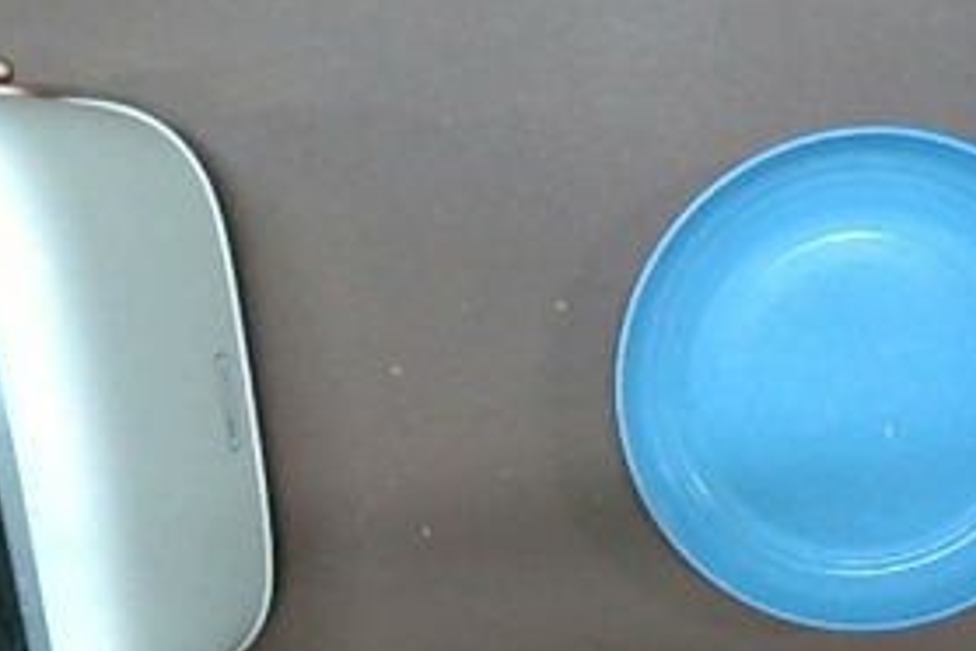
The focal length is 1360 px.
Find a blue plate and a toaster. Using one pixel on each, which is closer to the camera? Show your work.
Blue plate: pixel (872, 351), depth ≈ 54.6 cm
Toaster: pixel (1, 257), depth ≈ 38.7 cm
Depths: 38.7 < 54.6
Closer: toaster
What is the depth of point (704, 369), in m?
0.545
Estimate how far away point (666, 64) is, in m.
0.526
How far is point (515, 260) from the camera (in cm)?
54.4
